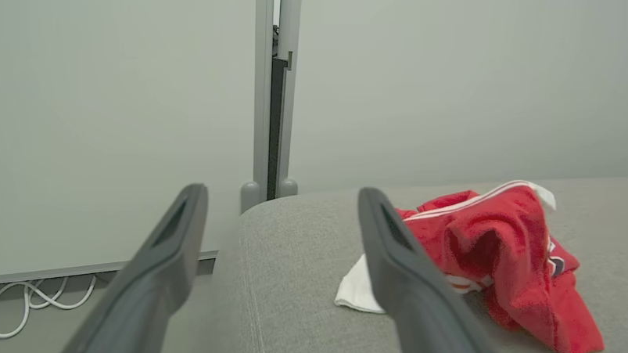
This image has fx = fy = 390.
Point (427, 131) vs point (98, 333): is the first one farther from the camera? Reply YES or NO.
YES
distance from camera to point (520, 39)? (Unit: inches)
Its depth is about 31.8 inches.
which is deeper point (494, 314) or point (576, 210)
Point (576, 210) is further away.
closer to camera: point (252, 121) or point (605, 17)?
I'd say point (252, 121).
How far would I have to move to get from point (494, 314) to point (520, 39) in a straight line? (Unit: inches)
Just about 27.4 inches.
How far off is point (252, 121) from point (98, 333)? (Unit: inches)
Just about 26.6 inches.
